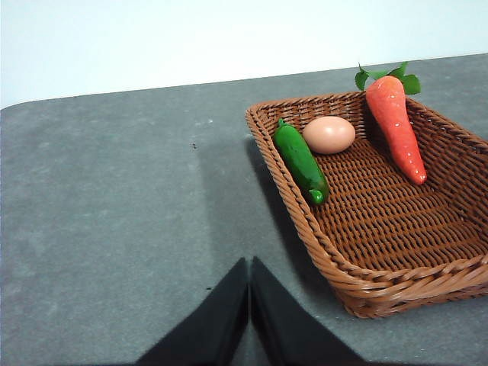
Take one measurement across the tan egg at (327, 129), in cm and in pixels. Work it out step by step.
Physical size ≈ 4.4 cm
Endpoints: (326, 116), (331, 153)
Size in the image = √((331 − 326)² + (153 − 116)²) = 37 px
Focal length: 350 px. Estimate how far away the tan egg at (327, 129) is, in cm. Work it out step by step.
Distance = focal length × physical size / size in the image = 350 × 4.4 / 37 = 41.6 cm
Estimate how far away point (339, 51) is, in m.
0.75
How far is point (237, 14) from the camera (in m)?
0.67
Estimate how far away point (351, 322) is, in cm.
23.9
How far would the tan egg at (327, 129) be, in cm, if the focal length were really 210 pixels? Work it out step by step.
Distance = focal length × physical size / size in the image = 210 × 4.4 / 37 = 25.0 cm
